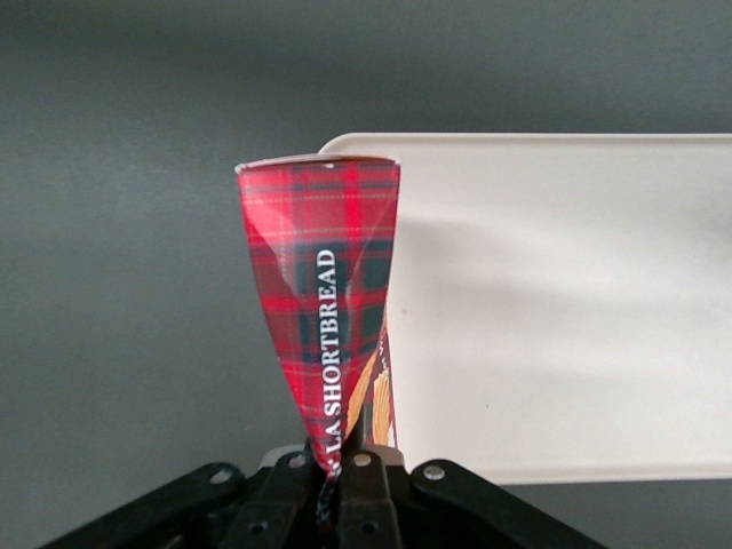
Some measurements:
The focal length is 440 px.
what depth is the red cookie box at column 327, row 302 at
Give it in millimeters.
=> 110
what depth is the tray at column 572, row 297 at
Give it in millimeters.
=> 338
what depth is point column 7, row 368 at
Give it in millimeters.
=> 338
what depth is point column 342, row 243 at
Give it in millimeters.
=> 108
